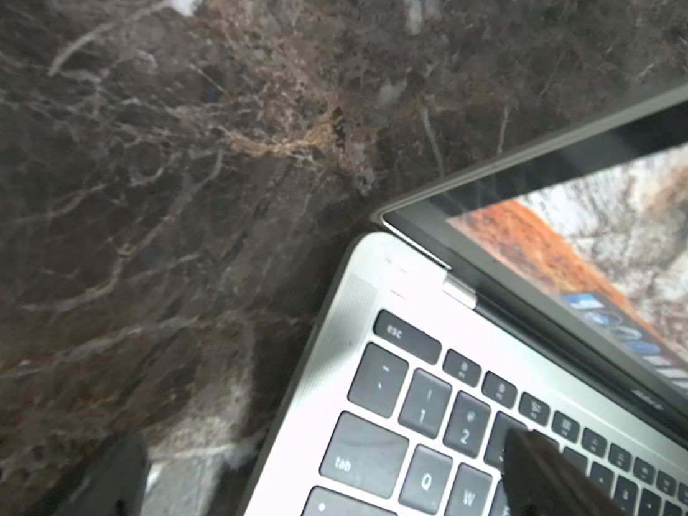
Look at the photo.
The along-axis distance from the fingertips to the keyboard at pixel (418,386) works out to 2.8 centimetres.
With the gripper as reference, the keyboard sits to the right.
